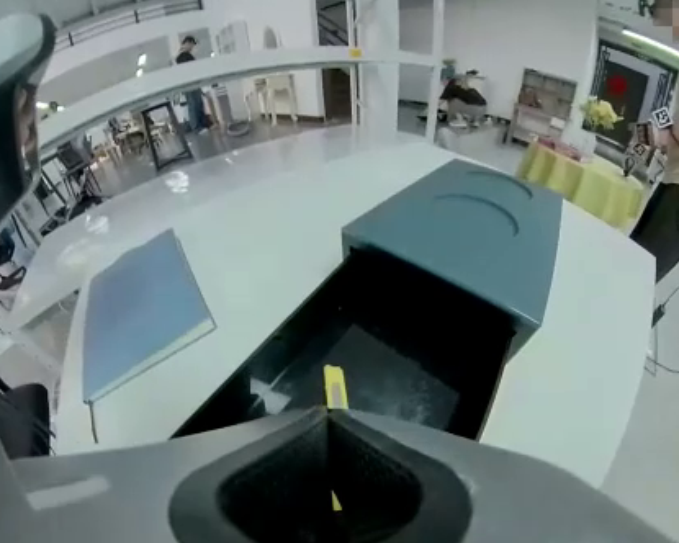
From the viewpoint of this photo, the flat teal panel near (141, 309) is 22 cm away.
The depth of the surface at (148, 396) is 15 cm.
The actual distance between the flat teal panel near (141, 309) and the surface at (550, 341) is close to 40 cm.
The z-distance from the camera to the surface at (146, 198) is 80 cm.
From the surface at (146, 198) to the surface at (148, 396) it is 96 cm.
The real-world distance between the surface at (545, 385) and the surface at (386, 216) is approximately 19 cm.
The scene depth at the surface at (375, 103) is 145 cm.
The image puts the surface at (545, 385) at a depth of 15 cm.
